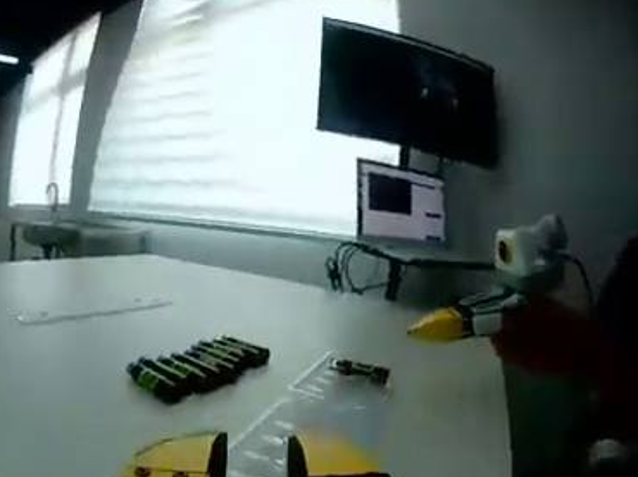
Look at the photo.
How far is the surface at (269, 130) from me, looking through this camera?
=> 1651mm
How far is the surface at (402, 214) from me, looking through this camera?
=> 1113mm
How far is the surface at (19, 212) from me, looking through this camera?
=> 2692mm
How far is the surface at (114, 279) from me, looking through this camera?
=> 823mm
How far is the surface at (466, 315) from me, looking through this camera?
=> 351mm
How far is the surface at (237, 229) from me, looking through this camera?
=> 1705mm
